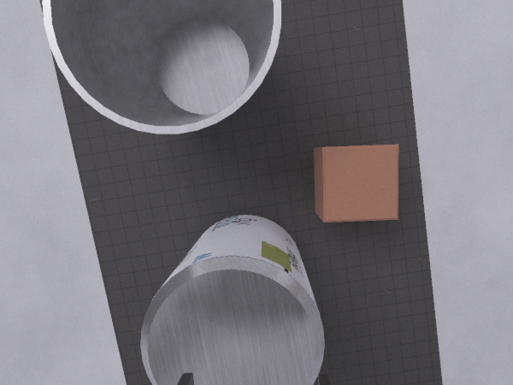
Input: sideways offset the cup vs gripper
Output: Something like 0.066 meters to the left.
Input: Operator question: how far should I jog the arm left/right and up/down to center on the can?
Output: 0.009 meters to the left and 0.002 meters up.
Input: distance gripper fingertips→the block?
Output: Around 0.123 meters, I'd say.
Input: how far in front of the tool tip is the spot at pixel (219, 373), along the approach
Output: 0.022 meters in the pointing direction.
